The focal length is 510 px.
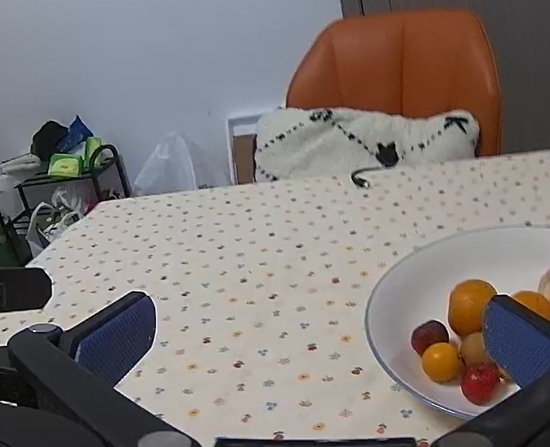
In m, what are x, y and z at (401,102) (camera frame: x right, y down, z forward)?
(0.272, -0.259, 1.059)

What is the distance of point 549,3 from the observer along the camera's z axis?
151.8 cm

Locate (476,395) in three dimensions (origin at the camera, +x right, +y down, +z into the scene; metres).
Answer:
(0.119, 0.107, 0.281)

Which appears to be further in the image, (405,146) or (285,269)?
(405,146)

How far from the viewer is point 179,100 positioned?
77.30 inches

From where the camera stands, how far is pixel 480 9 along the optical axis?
5.200 feet

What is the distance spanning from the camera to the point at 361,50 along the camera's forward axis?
3.492 feet

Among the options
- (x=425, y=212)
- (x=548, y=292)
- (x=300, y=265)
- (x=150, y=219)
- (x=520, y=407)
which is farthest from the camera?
(x=150, y=219)

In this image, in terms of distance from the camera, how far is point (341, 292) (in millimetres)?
434

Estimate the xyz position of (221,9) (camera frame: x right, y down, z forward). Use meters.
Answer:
(-0.209, -0.780, 1.772)

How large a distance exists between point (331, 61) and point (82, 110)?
1.37 meters

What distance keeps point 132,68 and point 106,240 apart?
1500 mm

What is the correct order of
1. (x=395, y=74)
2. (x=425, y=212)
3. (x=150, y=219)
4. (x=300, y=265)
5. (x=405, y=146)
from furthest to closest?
(x=395, y=74), (x=405, y=146), (x=150, y=219), (x=425, y=212), (x=300, y=265)

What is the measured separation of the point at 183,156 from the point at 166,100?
33.1 centimetres

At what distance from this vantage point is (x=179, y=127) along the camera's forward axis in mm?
2016

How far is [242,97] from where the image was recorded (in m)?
1.91

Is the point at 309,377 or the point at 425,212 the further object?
the point at 425,212

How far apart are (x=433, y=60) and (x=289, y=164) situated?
14.39 inches

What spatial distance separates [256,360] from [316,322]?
60 mm

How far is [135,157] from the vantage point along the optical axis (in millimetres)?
2112

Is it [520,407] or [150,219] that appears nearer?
[520,407]

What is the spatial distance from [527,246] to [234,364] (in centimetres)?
24.8

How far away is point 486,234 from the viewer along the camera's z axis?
395 mm
